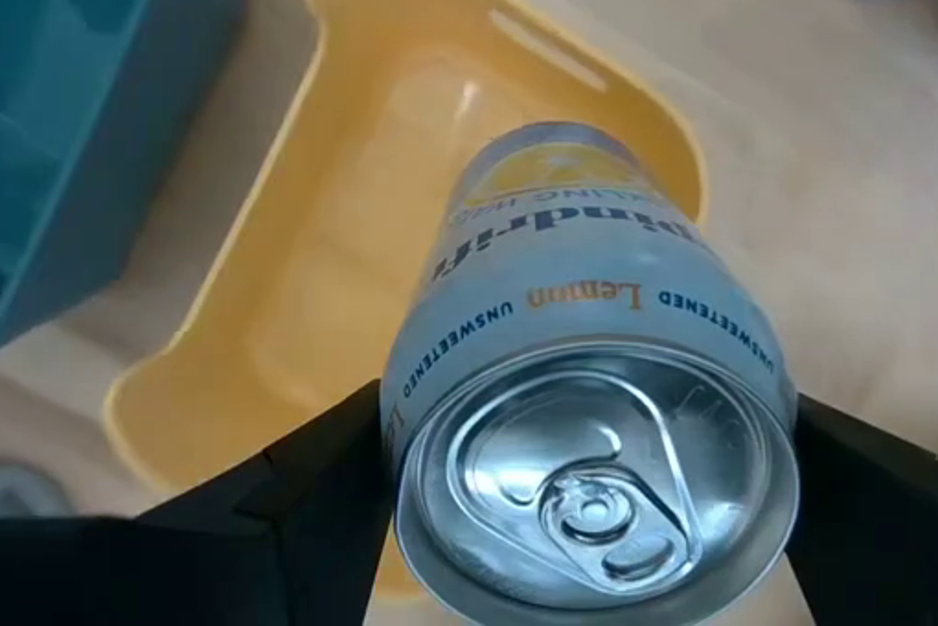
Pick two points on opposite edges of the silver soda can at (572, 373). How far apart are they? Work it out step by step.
Real size: about 5.5 cm
Endpoints: (385, 373), (784, 373)
Size in the image = 784 - 385 = 399 px
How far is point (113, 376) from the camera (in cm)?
28.6
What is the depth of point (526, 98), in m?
0.246
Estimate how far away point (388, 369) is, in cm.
8.7
